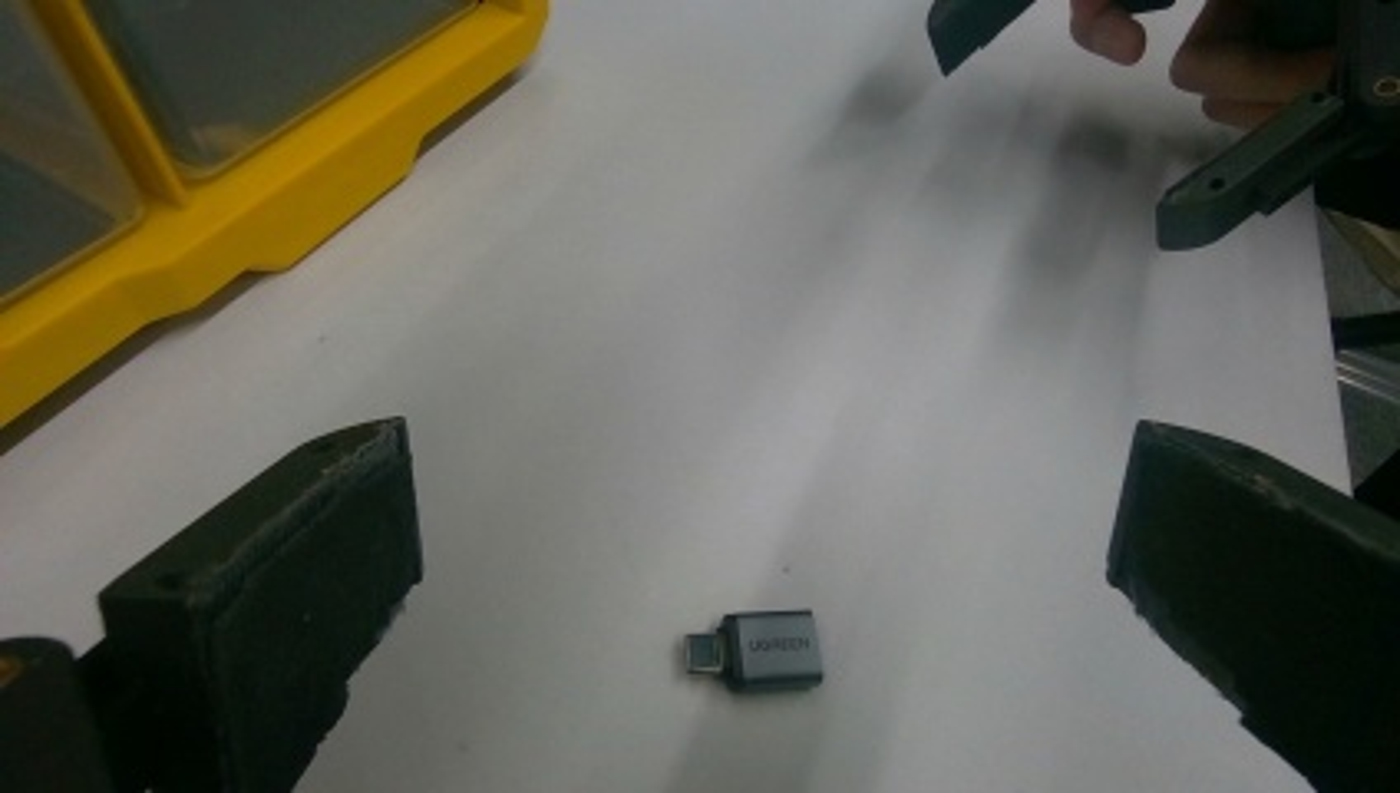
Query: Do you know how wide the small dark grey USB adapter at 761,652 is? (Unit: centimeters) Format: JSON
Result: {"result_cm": 1.4}
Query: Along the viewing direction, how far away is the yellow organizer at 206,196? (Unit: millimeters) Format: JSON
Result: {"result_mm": 166}
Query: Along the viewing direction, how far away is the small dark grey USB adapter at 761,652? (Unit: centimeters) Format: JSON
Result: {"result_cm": 14.3}
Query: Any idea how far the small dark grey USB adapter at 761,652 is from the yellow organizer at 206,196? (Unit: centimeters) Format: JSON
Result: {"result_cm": 16.2}
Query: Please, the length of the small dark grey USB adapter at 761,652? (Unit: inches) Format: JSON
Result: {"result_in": 1.1}
